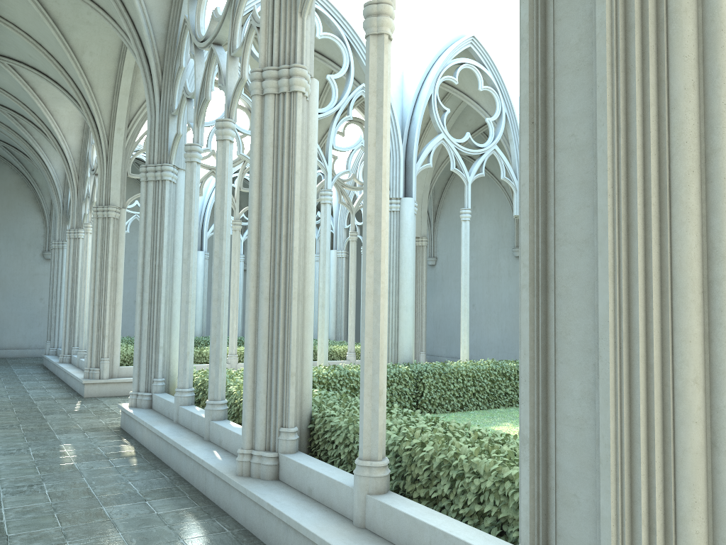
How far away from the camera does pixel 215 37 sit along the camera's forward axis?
26.1ft

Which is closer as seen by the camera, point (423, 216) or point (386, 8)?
point (386, 8)

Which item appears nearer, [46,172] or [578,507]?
[578,507]

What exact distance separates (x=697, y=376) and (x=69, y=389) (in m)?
14.5

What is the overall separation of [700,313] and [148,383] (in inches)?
338

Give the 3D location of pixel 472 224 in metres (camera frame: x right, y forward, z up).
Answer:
(3.92, 22.52, 1.71)

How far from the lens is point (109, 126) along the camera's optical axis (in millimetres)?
13658

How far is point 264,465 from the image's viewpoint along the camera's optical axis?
216 inches

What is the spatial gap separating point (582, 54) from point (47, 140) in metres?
18.5

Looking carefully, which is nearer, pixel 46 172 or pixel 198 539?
pixel 198 539

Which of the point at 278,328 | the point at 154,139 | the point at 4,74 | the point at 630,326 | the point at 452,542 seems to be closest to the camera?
the point at 630,326

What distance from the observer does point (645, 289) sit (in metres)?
2.42

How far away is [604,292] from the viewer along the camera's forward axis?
2.43 metres

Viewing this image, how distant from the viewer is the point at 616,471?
7.80ft

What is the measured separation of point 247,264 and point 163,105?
522cm

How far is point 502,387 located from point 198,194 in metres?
6.86

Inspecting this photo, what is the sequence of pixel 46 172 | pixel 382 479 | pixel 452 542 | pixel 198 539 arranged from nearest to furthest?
pixel 452 542
pixel 382 479
pixel 198 539
pixel 46 172

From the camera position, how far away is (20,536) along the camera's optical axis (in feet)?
16.4

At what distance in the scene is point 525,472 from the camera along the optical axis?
8.98 feet

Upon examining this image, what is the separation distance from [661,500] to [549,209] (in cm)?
125

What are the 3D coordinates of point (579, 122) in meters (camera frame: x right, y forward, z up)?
(0.92, 2.68, 0.64)

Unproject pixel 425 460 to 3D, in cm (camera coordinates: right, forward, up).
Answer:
(43, 429, -128)

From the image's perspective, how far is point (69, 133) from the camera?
17108mm
